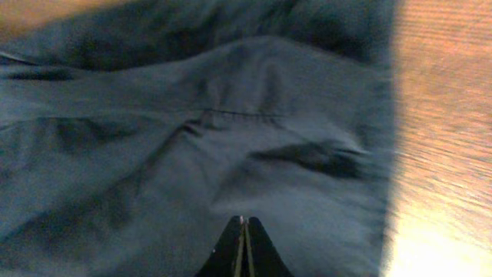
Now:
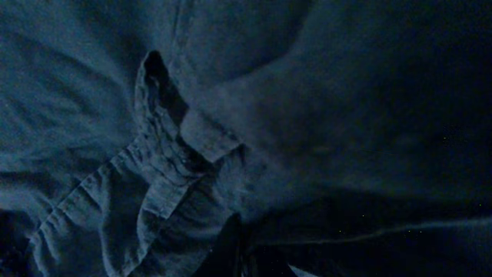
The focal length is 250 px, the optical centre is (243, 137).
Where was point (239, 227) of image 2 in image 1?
on the gripper
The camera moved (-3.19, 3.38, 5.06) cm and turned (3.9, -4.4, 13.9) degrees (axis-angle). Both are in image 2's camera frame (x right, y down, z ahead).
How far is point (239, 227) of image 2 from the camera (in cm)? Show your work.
Same point in image 1: it moves with the camera, so can't triangulate
Depth by eye ≈ 8.5 cm
